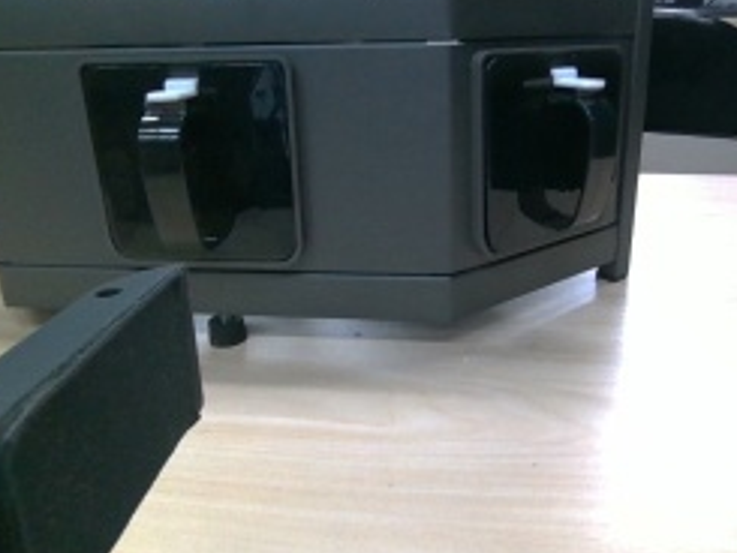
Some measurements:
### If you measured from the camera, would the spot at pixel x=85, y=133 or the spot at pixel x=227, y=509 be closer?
the spot at pixel x=227, y=509

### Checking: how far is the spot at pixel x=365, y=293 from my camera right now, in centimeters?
24.2 centimeters

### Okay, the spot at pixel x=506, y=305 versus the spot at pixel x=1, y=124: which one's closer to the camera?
the spot at pixel x=1, y=124

